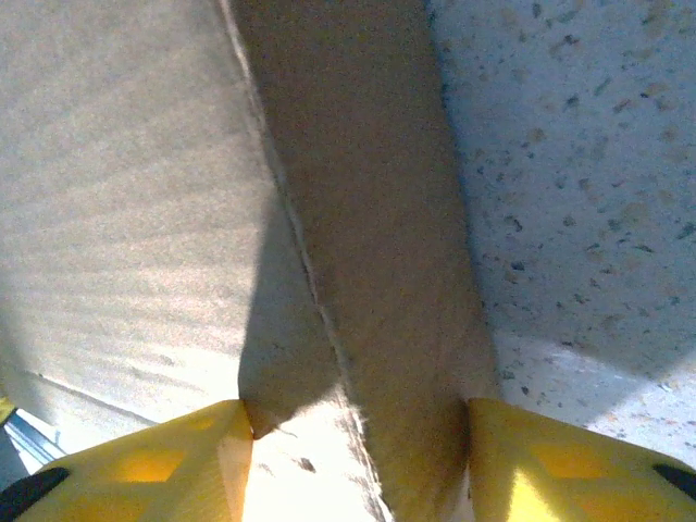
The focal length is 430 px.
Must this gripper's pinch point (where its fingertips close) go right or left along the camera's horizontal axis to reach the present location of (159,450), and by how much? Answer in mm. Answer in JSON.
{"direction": "left", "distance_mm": 33}

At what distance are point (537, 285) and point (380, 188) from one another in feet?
0.167

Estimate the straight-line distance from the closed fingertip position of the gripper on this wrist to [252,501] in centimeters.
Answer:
4.5

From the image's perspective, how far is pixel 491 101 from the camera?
89mm

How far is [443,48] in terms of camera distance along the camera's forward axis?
0.090 m

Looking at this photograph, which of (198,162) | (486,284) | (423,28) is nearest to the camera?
(198,162)

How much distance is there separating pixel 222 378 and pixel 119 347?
0.047m

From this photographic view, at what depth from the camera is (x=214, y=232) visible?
0.069 metres

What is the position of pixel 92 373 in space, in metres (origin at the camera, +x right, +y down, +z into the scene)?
(-0.087, 0.037, 0.143)

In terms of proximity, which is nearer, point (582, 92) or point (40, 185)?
point (582, 92)

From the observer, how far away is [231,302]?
0.075 metres

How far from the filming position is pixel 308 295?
0.202ft

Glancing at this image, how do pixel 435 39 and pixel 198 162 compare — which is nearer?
pixel 198 162

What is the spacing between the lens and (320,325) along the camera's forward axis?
2.48 inches

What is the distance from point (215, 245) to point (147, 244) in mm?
22

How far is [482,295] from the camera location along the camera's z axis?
0.108 meters

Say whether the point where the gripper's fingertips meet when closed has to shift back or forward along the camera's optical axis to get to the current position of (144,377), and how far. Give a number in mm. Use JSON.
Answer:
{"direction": "forward", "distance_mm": 24}

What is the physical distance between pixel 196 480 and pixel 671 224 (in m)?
0.095

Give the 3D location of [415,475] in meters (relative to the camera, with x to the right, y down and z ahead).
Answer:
(0.012, 0.039, 0.079)

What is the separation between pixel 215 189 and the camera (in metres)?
0.064

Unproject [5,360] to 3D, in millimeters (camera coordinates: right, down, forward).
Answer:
(-185, 51, 227)

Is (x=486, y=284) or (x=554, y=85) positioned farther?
(x=486, y=284)

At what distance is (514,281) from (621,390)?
0.035 meters

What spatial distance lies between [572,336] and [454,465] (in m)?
0.041

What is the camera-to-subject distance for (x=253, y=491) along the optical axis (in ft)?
0.361

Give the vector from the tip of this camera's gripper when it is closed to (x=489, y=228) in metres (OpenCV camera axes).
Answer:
(0.032, -0.043, 0.007)

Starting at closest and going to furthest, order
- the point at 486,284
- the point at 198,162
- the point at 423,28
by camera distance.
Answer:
the point at 198,162 → the point at 423,28 → the point at 486,284
